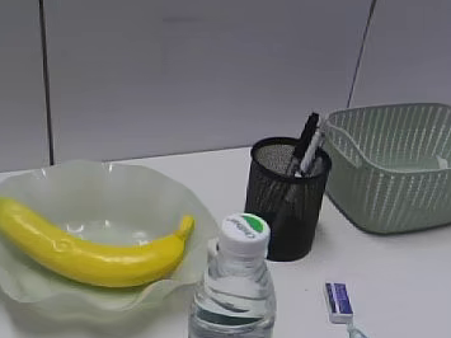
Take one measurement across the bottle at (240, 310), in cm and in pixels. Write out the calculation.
True span ≈ 5.6 cm
Endpoints: (193, 300), (275, 318)
Apparent span = √((275 - 193)² + (318 - 300)²) = 84 px
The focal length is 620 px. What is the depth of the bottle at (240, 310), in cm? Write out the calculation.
Depth = focal length · true span / apparent span = 620 · 5.6 / 84 = 41.3 cm
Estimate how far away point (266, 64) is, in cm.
77.7
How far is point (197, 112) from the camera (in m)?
0.77
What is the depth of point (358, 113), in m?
0.77
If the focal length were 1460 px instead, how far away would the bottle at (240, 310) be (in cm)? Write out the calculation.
Depth = focal length · true span / apparent span = 1460 · 5.6 / 84 = 97.3 cm
